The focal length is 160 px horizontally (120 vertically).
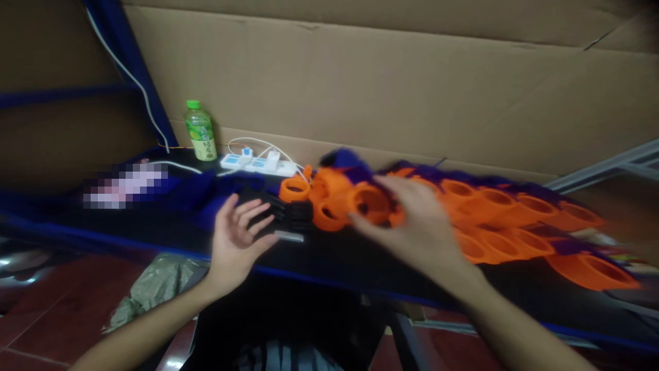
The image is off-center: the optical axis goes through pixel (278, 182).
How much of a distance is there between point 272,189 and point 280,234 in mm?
161

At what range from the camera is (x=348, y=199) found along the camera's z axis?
0.23 metres

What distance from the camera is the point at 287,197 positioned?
0.41 meters

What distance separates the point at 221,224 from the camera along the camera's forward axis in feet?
0.77

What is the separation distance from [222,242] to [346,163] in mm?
224

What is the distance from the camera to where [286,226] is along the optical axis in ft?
1.15

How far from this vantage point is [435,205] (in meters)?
0.18

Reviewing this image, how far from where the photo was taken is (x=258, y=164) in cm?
48.7

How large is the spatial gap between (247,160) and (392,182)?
1.241 feet

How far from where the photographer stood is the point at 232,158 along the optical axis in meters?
0.50

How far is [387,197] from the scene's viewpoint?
0.22 meters

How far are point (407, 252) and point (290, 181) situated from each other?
0.29 metres

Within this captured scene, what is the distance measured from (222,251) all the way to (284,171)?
33.3 centimetres

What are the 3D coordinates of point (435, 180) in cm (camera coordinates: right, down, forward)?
(41.1, -0.6, 43.2)

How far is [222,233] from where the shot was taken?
0.740 feet

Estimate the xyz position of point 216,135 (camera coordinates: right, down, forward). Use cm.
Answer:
(-18.7, -18.3, 48.7)

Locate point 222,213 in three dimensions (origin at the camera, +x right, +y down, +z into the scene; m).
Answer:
(-0.084, 0.062, 0.243)

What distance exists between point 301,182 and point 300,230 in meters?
0.15
